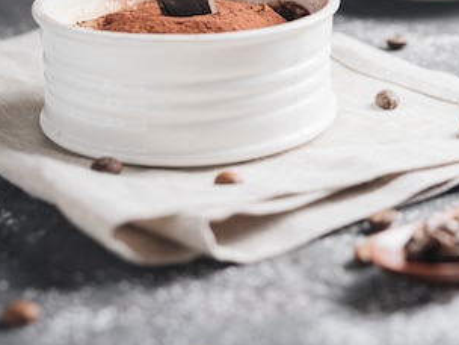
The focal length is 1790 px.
Operator: Find the depth of the white ceramic bowl at pixel column 186, row 74.
[A] 15 centimeters [B] 31 centimeters [C] 65 centimeters
Robot: [C] 65 centimeters
